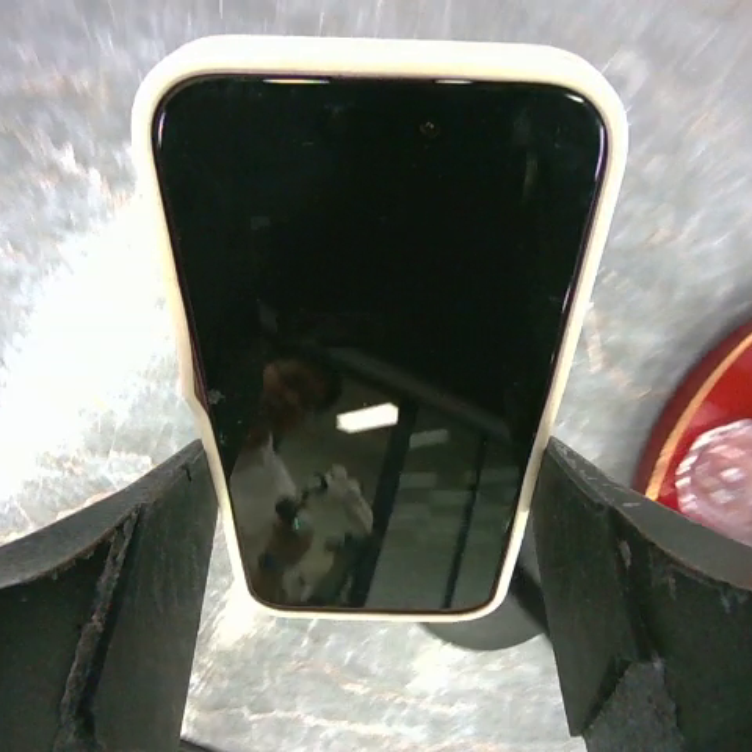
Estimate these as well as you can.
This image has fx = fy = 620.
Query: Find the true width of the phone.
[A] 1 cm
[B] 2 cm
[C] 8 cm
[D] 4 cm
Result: C
